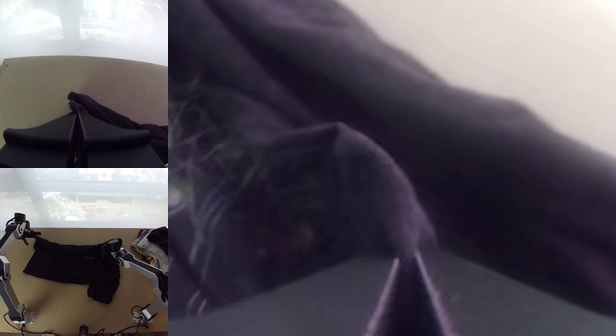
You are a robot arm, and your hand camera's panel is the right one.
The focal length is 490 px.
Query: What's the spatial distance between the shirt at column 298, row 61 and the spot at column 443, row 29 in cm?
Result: approximately 8.8 cm
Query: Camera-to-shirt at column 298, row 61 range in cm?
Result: approximately 17.9 cm
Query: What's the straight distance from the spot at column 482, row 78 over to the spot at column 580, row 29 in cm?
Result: approximately 7.9 cm
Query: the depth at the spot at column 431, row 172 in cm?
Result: approximately 17.1 cm
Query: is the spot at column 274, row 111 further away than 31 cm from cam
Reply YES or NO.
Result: NO
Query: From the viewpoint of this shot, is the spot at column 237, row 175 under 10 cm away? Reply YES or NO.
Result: NO
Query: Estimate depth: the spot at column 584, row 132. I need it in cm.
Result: approximately 22.1 cm
